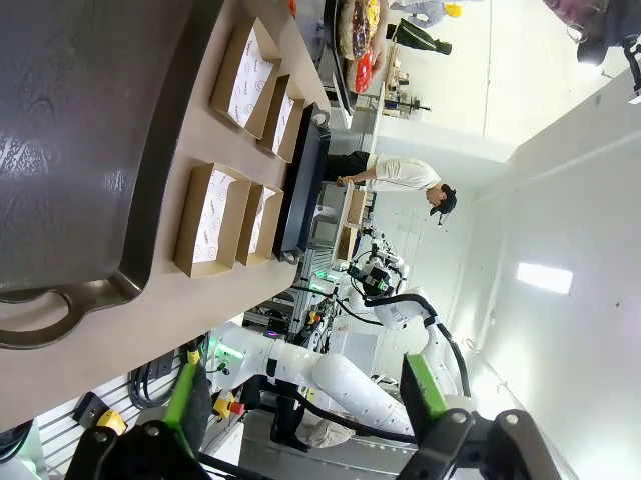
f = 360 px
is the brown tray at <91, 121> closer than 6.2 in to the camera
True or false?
false
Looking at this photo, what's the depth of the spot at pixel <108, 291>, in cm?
30.0 cm
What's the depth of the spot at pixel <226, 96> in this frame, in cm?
44.5 cm
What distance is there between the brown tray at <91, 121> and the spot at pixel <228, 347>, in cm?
84.0 cm
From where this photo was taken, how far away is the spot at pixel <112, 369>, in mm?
339 mm
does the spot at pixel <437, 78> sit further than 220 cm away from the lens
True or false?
true
